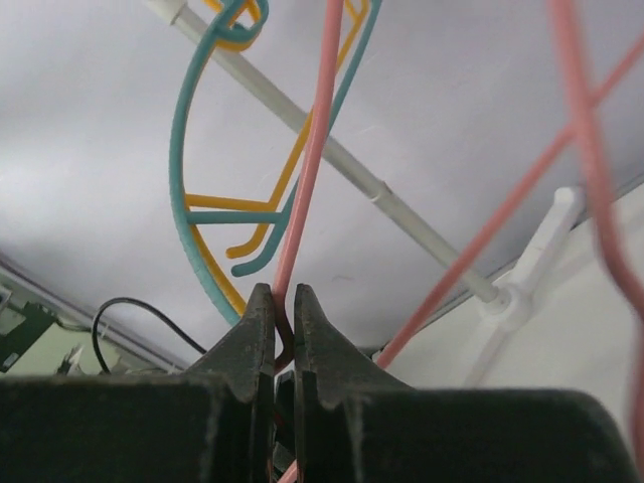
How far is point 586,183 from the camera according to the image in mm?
601

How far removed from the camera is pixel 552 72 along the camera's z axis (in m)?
0.543

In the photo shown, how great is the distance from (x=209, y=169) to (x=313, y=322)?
22.81 inches

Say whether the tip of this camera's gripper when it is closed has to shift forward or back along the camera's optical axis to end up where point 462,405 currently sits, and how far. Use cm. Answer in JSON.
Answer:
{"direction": "back", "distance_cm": 11.6}

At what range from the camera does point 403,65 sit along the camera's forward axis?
549mm

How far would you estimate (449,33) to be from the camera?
52.5 centimetres

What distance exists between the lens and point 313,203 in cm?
66.9

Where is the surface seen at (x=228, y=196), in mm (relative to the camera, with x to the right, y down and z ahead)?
(-146, -70, 668)

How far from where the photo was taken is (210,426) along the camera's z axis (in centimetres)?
3.2

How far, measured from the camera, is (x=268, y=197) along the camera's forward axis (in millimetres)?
666

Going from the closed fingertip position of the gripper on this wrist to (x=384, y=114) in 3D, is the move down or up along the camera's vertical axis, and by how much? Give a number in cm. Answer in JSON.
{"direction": "up", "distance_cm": 18.6}

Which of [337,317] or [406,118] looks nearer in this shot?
[406,118]

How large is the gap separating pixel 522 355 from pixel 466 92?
12.96 inches

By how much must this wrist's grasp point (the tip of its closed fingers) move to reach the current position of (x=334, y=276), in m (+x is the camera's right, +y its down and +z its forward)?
(0.032, 0.042, 0.595)

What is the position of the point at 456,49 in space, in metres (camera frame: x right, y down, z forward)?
(0.161, -0.232, 0.535)

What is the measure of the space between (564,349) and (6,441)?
1.790ft

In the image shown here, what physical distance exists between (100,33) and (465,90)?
47.7 centimetres

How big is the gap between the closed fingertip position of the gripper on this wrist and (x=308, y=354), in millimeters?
63

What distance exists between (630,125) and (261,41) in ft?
1.561

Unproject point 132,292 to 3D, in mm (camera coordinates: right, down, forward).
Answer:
(-360, 96, 798)

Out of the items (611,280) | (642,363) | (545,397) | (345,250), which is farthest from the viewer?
(345,250)

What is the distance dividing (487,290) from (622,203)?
191 mm

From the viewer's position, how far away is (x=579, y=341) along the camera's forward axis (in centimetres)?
47.6

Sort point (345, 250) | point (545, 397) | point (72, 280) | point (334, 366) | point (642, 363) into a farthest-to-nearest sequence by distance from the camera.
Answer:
point (72, 280), point (345, 250), point (642, 363), point (334, 366), point (545, 397)

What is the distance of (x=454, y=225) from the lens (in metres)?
0.672

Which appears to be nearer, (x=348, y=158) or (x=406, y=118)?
(x=348, y=158)

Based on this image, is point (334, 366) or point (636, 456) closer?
point (334, 366)
